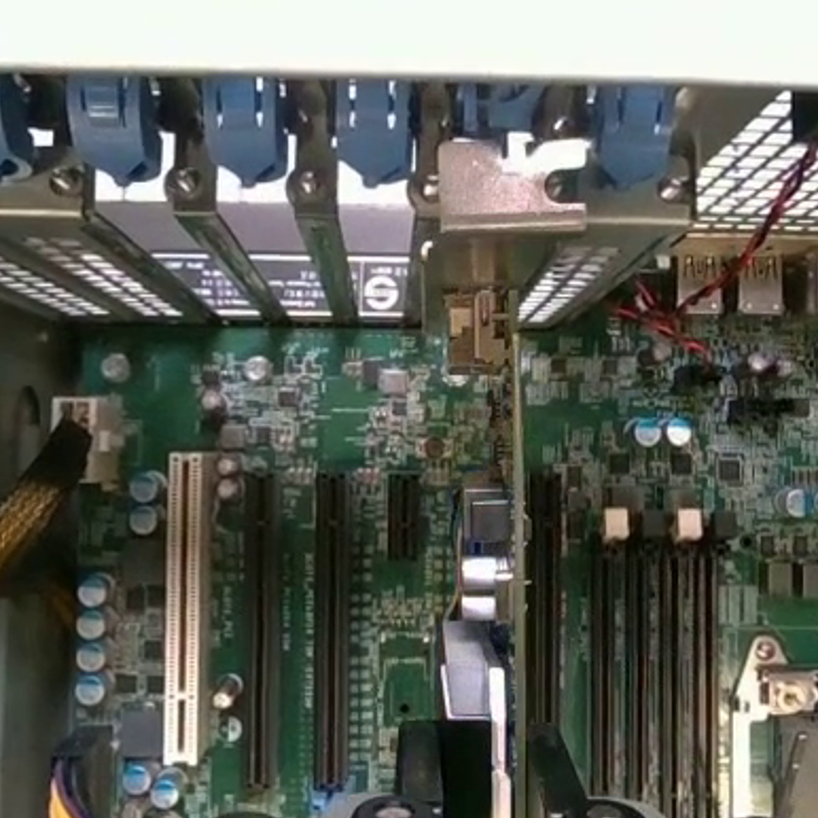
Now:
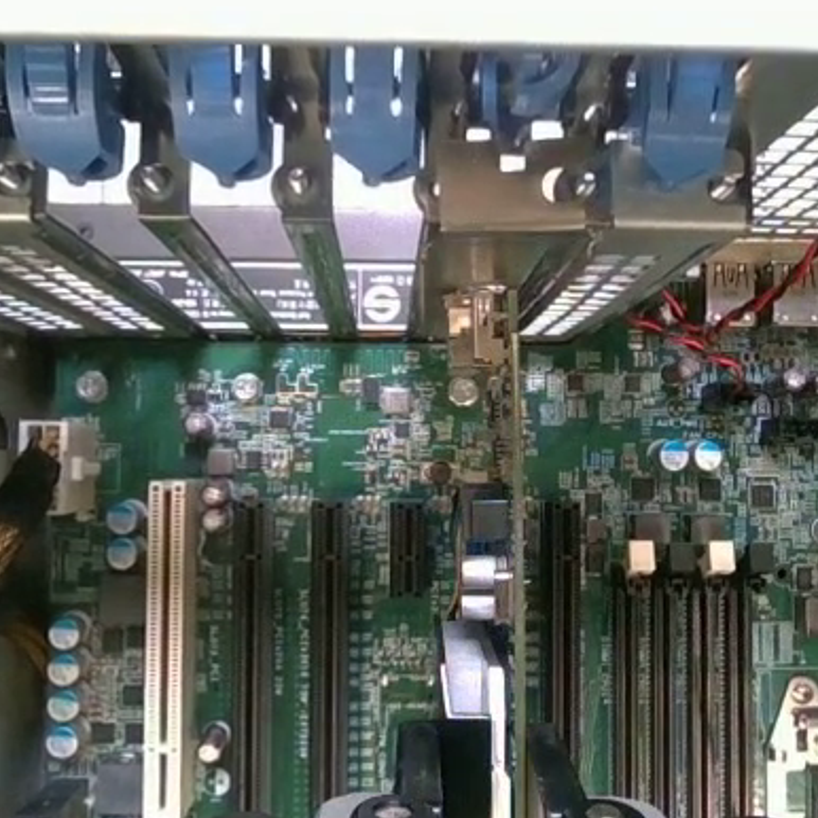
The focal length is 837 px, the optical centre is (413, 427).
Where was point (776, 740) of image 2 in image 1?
[741, 693]
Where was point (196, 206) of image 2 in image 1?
[221, 203]
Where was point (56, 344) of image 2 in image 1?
[82, 329]
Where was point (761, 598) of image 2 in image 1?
[728, 564]
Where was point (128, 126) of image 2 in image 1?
[164, 136]
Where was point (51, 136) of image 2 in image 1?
[104, 145]
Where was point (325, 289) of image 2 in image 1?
[330, 279]
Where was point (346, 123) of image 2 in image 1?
[349, 134]
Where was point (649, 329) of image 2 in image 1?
[626, 316]
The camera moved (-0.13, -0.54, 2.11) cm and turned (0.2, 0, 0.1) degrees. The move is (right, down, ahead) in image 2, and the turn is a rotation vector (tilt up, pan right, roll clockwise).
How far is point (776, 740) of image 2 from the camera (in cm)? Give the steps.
In image 1: (741, 693)
Lens distortion: small
With the camera's turn undone = (741, 693) rotated by (-0.2, 0, -0.1) degrees = (742, 696)
Disparity in y = 696 - 740 = -44 px
Pixels from centre = 696 - 427 = 269 px
Depth = (focal length · move down - pixels from centre · move ahead) / disparity = (837 · (-0.54) - 269 · 2.11) / (-44) = (-451.98 - 567.59) / (-44) = -1019.57 / (-44) = 23.2 cm
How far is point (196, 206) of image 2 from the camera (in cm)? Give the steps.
In image 1: (221, 203)
Lens distortion: small
With the camera's turn undone = (221, 203) rotated by (-0.2, 0, -0.1) degrees = (221, 206)
Disparity in x = 221 - 196 = 25 px
Pixels from centre = 221 - 413 = -192 px
Depth = (focal length · move right - pixels from centre · move ahead) / disparity = (837 · (-0.13) - (-192) · 2.11) / 25 = (-108.81 - (-405.12)) / 25 = 296.31 / 25 = 11.9 cm
